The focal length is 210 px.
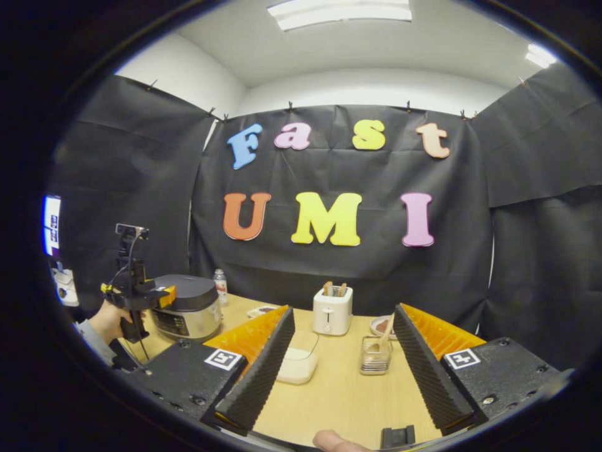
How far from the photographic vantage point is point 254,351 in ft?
0.292

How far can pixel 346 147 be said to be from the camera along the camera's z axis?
1.064 metres

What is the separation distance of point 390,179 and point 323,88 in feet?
4.688

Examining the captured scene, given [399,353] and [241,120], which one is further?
[241,120]

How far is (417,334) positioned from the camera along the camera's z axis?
0.293 ft

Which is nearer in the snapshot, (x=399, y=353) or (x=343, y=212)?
(x=399, y=353)

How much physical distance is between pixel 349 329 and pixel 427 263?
0.545 m

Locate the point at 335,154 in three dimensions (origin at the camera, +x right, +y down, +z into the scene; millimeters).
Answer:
(184, -461, 1075)

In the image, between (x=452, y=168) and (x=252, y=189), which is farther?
(x=252, y=189)

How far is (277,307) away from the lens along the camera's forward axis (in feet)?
2.952

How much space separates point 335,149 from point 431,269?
91.0 centimetres

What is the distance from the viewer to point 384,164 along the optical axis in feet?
3.296

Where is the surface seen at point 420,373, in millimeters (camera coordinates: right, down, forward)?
(59, 92, 66)

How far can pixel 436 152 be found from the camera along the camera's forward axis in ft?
2.961

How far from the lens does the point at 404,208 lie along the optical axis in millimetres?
923

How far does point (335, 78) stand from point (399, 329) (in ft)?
7.527

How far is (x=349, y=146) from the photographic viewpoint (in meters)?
1.061
